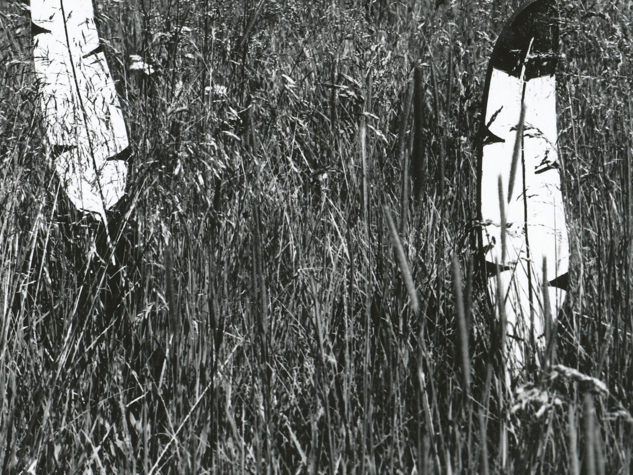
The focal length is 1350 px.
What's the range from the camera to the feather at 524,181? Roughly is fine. 268 centimetres.
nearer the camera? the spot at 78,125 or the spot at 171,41 It's the spot at 78,125.
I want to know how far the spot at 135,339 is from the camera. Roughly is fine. Looks like 293 centimetres.
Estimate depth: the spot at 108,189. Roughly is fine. That's 324 centimetres.
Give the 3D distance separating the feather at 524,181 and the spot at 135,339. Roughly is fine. Roughly 91 centimetres.
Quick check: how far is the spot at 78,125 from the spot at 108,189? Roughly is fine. Best guess: 17 centimetres.
